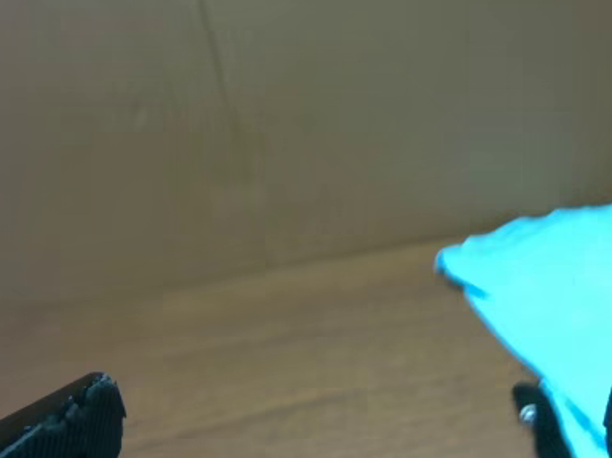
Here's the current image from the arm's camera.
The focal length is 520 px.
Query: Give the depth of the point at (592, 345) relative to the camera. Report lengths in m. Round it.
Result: 0.38m
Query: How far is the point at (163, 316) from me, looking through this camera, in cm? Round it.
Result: 62cm
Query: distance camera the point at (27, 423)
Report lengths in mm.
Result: 77mm
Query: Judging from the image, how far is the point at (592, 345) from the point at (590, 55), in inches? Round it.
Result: 13in
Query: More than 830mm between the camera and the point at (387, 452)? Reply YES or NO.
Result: NO
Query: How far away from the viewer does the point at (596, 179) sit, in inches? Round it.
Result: 23in
